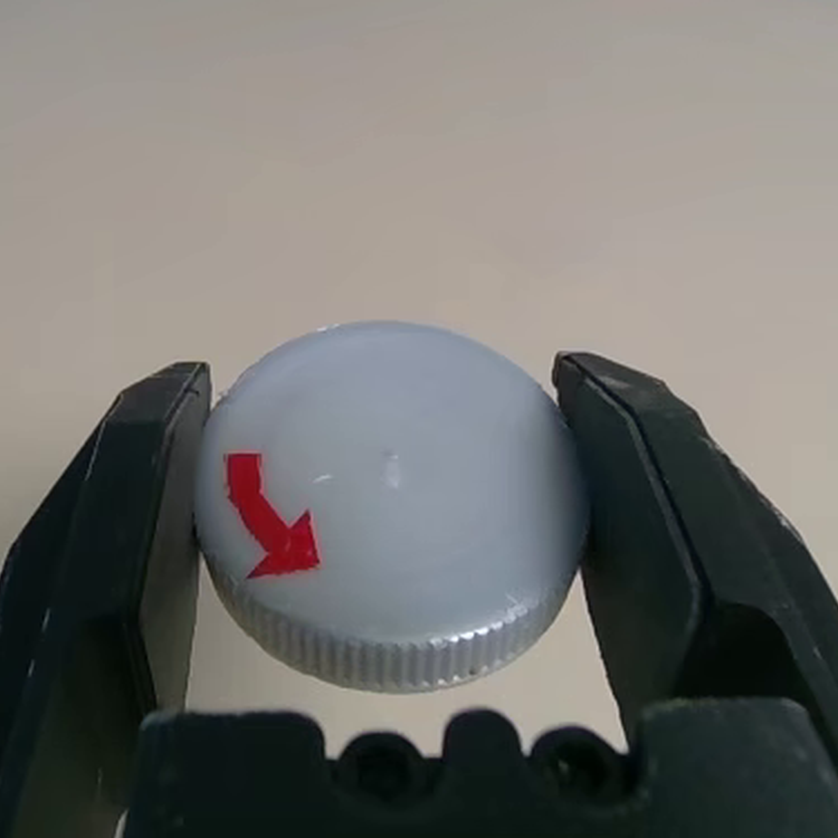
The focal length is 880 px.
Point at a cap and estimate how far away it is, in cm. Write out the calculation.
Pixel: (394, 508)
Edge pixels: (195, 507), (586, 507)
Apparent size = 586 - 195 = 391 px
Real size ~ 4.8 cm
Depth = focal length * real size / apparent size = 880 * 4.8 / 391 = 10.8 cm
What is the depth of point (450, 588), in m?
0.099
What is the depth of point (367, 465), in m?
0.106
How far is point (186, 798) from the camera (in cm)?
5.9
